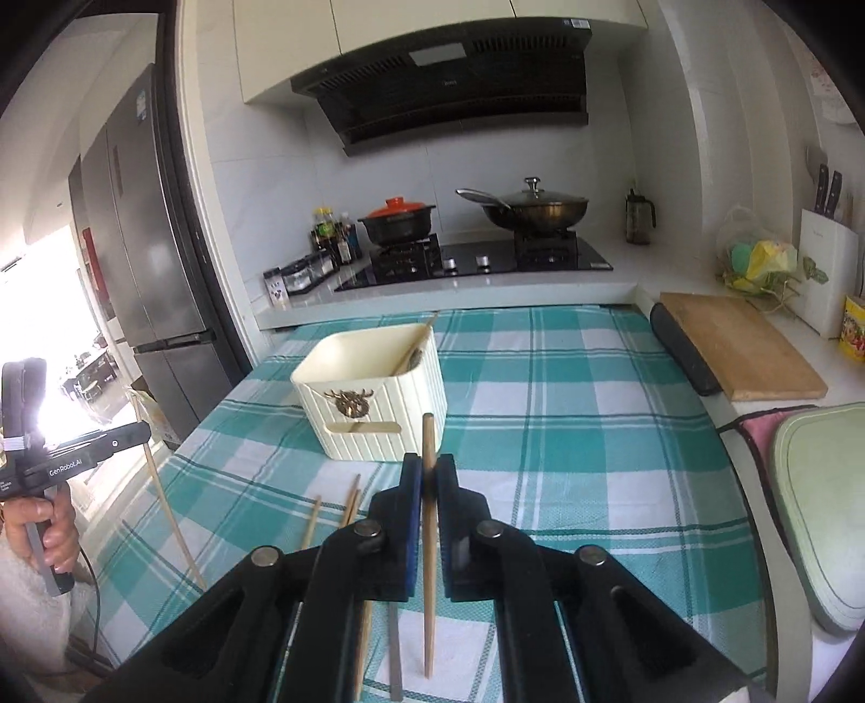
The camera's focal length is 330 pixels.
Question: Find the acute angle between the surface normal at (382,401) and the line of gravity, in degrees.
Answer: 90°

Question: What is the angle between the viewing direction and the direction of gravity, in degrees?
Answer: 62°

